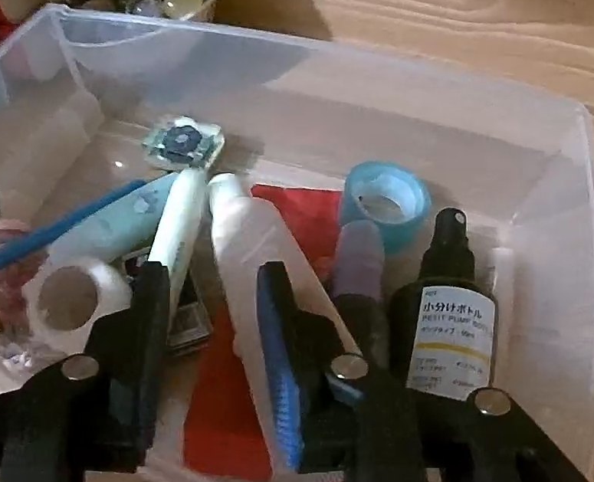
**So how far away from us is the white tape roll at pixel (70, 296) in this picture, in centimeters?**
Roughly 17.2 cm from the viewpoint.

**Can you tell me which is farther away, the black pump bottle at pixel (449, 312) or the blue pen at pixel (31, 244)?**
The blue pen.

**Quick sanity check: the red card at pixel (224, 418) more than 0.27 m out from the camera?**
No.

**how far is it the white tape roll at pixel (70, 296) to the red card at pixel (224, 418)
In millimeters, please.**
Straight line: 81 mm.

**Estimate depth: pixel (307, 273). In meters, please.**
Depth: 0.146 m.

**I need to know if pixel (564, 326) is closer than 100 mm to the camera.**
No.

